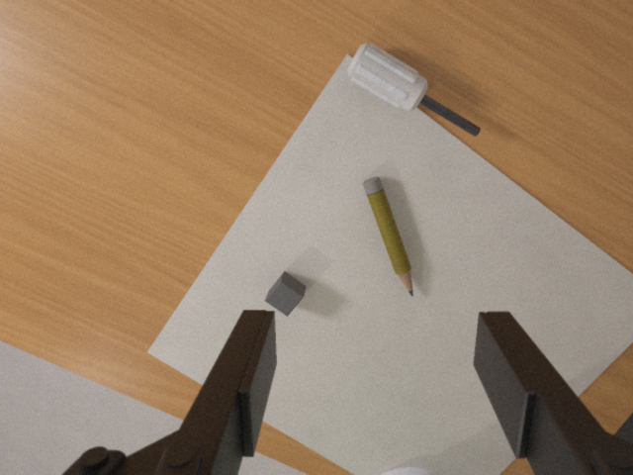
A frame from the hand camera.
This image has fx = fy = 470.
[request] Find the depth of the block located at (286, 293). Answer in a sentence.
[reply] The z-distance from the camera to the block located at (286, 293) is 0.342 m.
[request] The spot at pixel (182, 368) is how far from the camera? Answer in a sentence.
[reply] The camera is separated from the spot at pixel (182, 368) by 0.391 m.
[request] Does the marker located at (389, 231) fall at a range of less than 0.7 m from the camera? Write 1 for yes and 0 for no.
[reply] 1
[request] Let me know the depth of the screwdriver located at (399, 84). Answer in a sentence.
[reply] In this image, the depth of the screwdriver located at (399, 84) is roughly 0.292 m.
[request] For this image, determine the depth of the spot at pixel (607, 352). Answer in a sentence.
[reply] Seen from the camera, the spot at pixel (607, 352) lies at a depth of 0.361 m.
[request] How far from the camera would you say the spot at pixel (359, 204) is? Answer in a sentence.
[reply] The z-distance from the camera to the spot at pixel (359, 204) is 0.341 m.
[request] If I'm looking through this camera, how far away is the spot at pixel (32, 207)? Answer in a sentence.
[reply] The range from the camera to the spot at pixel (32, 207) is 0.361 m.
